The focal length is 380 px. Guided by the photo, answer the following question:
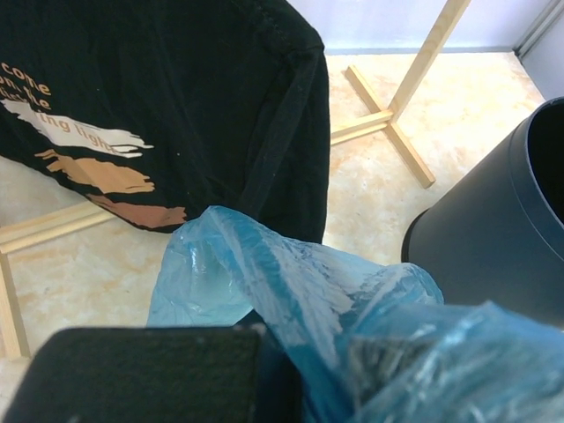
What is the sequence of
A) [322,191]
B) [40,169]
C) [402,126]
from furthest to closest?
[402,126]
[40,169]
[322,191]

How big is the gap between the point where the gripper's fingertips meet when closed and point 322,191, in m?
0.082

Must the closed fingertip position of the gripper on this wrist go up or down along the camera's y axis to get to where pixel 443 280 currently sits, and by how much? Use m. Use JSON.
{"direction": "down", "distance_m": 0.069}

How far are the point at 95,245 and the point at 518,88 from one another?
0.863 meters

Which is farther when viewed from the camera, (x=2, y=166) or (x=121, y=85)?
(x=2, y=166)

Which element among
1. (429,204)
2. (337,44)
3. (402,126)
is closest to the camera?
(429,204)

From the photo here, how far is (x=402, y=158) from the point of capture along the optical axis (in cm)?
64.6

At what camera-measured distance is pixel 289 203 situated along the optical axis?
0.766ft

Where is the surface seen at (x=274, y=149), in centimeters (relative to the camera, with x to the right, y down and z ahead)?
(-0.3, -3.1, 18.9)

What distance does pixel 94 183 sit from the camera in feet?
1.312

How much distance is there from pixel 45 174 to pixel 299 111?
0.447 meters

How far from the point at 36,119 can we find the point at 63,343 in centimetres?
38.7

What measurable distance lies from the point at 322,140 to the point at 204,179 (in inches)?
4.88

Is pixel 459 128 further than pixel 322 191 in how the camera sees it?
Yes

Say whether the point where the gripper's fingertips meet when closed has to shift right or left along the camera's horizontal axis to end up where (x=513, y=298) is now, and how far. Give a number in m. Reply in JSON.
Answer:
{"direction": "right", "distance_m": 0.233}

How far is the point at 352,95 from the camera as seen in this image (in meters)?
0.698

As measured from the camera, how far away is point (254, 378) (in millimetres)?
37

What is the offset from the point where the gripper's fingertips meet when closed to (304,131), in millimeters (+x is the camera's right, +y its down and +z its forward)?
(-2, -59, 38)

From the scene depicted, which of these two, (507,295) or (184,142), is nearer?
(184,142)

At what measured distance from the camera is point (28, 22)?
23.9cm

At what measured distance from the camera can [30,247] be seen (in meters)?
0.491

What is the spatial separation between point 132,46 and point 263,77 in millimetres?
86

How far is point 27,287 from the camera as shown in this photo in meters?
0.471

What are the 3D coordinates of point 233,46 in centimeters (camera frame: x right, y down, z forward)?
(-2.0, -7.2, 16.7)

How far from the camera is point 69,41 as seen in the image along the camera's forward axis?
235 millimetres

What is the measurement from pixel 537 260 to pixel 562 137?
0.185 m

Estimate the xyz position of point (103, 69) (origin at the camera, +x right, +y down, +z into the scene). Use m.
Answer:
(-0.108, -0.087, 0.240)
